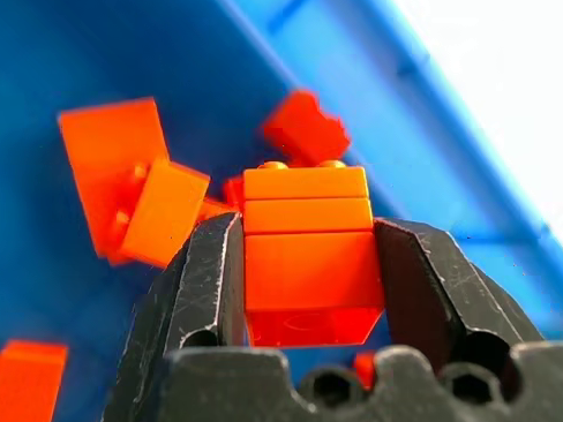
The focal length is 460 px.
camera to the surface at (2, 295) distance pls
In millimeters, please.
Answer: Roughly 147 mm
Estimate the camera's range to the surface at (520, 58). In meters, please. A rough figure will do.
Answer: Roughly 0.26 m
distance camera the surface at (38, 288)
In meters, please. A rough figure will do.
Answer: Roughly 0.15 m
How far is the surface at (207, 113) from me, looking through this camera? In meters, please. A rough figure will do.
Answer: Roughly 0.17 m
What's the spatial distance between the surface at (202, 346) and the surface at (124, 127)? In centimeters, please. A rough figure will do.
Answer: Roughly 11 cm
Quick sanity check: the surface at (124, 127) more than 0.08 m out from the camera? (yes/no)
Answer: Yes
